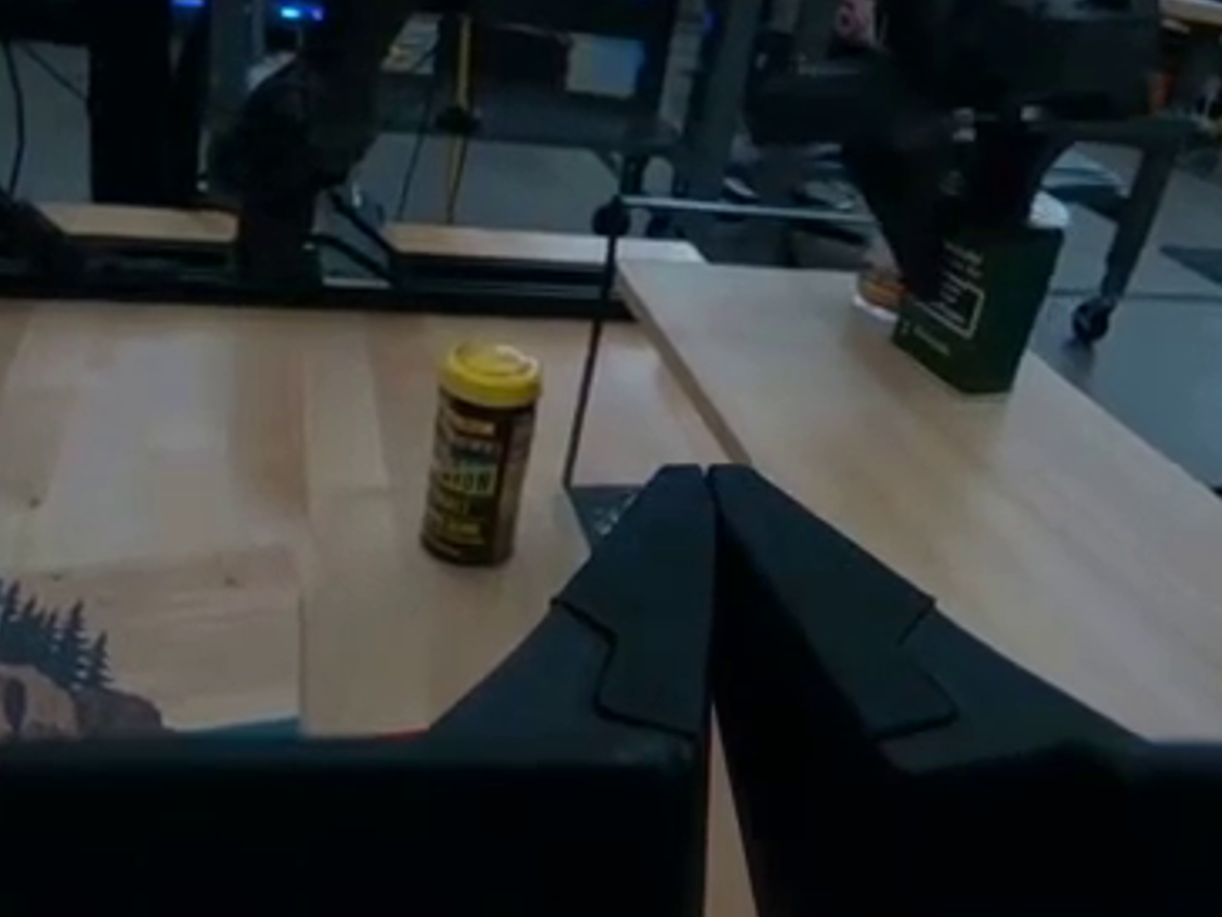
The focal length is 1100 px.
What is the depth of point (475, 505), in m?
0.54
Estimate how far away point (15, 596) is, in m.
0.47
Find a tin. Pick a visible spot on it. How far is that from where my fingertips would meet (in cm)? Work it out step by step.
Where the fingertips would meet: at (707, 506), depth ~ 10.9 cm
Tin: at (965, 290), depth ~ 48.2 cm
Ahead = object depth - fingertip depth = 48.2 - 10.9 = 37.3 cm
Right of the fingertips ~ 15.0 cm
Down from the fingertips ~ -3.2 cm
Straight-line distance = sqrt(ahead**2 + right**2 + down**2) = sqrt(37.3**2 + 15.0**2 + (-3.2)**2) = 40.3 cm
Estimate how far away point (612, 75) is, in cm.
326.0
